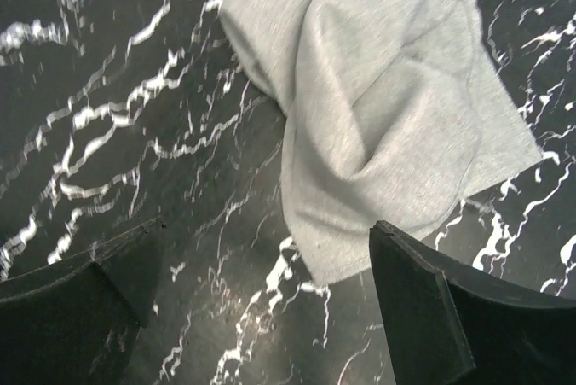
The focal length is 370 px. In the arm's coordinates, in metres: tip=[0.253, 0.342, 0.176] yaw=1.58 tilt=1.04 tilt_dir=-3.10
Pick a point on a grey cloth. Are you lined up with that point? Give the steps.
Grey cloth: pixel (358, 47)
Going straight down, the gripper lands at: (284, 237)
Offset right in the image ~ 0.059 m
Offset up in the image ~ 0.138 m
Image right, in the arm's axes = (cos(yaw), sin(yaw)) = (cos(1.58), sin(1.58)) = (-0.009, 1.000)
Image up, in the arm's axes = (-sin(yaw), cos(yaw)) = (-1.000, -0.009)
Move = offset right * image right + offset up * image up = 0.059 * (-0.009, 1.000) + 0.138 * (-1.000, -0.009) = (-0.139, 0.058) m
Target = tip + move = (0.253, 0.342) + (-0.139, 0.058) = (0.114, 0.400) m
Length of the move = sqrt((-0.139)**2 + 0.058**2) = 0.151 m
Lined up (within 0.02 m)? 0.151 >= 0.02, so no
